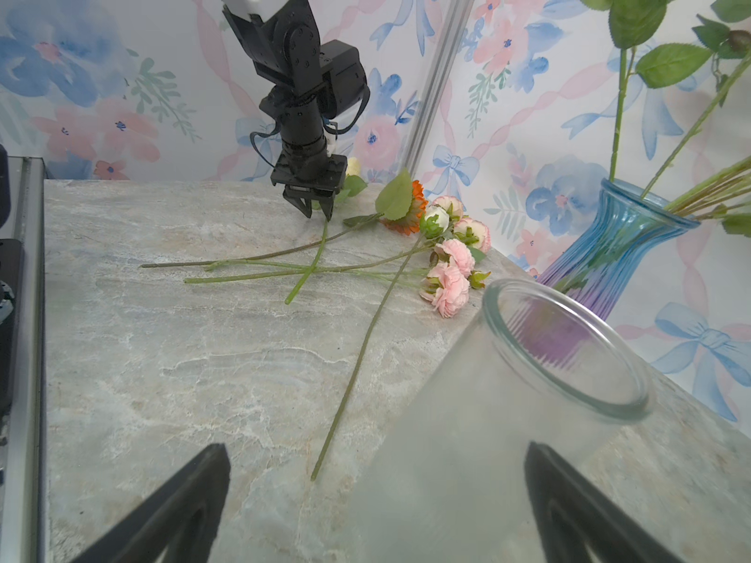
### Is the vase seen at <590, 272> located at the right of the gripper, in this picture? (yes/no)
Yes.

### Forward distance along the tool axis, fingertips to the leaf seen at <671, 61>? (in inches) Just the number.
10.9

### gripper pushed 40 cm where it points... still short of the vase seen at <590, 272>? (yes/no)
No.

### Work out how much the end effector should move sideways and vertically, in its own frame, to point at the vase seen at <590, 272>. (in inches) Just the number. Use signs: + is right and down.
[10.4, 3.0]

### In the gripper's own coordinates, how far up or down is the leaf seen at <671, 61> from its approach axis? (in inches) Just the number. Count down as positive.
-4.9

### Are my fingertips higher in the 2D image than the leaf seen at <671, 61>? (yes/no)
No.

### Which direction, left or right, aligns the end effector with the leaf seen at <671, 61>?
right

